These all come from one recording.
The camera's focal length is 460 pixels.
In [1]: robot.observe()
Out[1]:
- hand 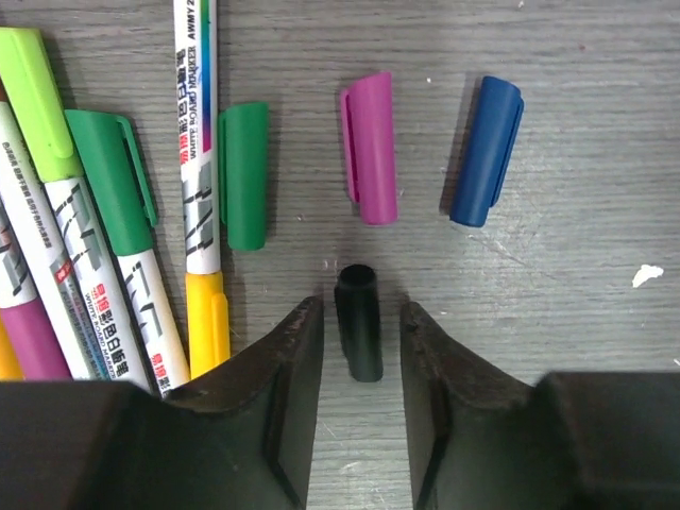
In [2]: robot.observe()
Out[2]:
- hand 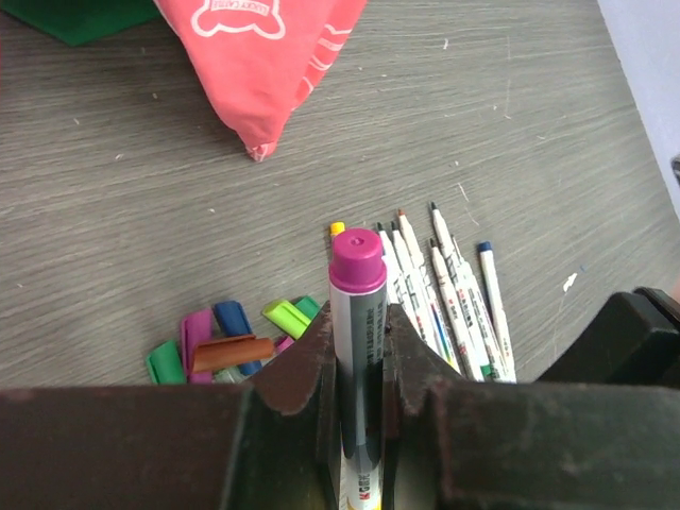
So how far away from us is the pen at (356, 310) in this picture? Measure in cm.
9.4
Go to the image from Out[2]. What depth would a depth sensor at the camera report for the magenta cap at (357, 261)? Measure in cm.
8.9
